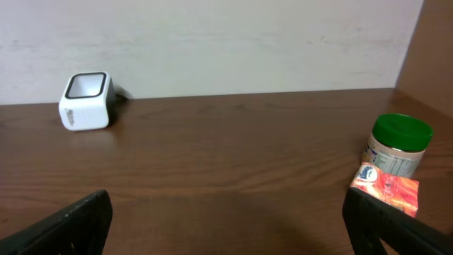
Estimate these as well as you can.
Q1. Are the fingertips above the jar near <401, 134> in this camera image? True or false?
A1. False.

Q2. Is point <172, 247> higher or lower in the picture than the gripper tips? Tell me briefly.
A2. Point <172, 247> is lower in the picture.

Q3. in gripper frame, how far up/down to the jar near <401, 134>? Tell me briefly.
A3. Shift 6.4 cm down.

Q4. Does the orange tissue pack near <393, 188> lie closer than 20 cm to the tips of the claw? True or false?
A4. false

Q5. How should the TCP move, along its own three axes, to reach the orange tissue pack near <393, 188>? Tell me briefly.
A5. Shift 21.8 cm right, 12.4 cm down and 16.4 cm forward.

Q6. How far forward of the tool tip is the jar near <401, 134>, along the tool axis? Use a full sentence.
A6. For the fingertips to be even with the jar near <401, 134>, the arm must advance 20.1 cm.

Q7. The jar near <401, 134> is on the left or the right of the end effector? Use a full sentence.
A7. To grasp the jar near <401, 134>, the jaws have to slide right.

